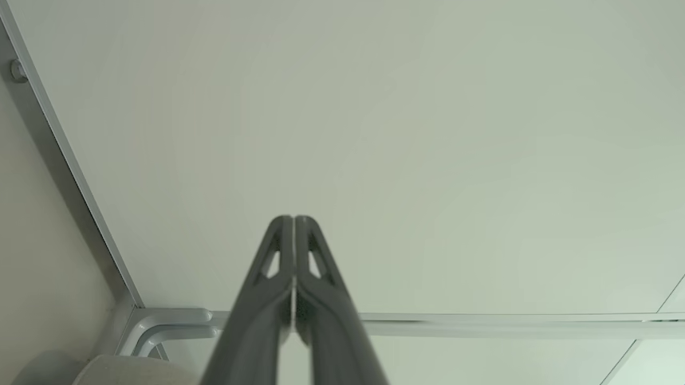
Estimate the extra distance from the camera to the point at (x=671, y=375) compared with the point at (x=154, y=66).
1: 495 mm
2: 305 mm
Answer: 1
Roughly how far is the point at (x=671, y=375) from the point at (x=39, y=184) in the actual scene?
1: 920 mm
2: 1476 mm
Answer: 2
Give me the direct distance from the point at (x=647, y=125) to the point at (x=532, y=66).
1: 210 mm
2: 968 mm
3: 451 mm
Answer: 1
